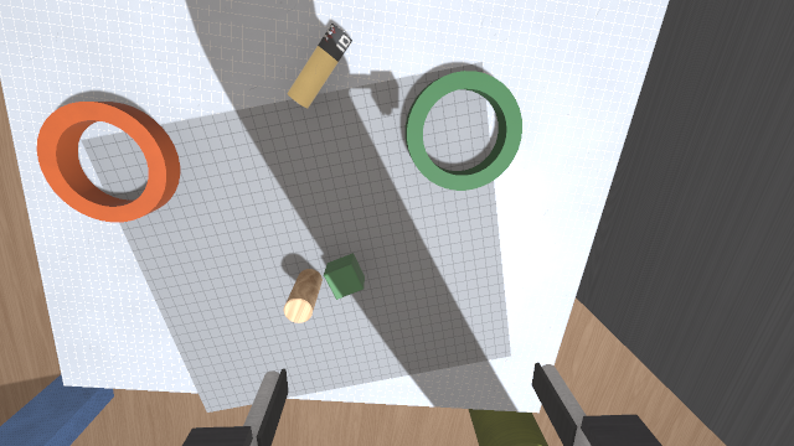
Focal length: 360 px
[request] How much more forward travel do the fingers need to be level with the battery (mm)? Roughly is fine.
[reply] 225
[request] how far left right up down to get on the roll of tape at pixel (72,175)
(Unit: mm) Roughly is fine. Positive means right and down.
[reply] -292, -31
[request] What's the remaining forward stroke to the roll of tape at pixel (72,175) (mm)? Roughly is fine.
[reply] 229
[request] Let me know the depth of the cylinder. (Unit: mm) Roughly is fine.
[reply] 328
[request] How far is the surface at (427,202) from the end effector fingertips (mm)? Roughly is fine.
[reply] 249
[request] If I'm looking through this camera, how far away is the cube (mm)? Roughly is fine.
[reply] 354
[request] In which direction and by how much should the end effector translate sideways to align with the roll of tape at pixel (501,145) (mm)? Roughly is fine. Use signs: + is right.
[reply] +101
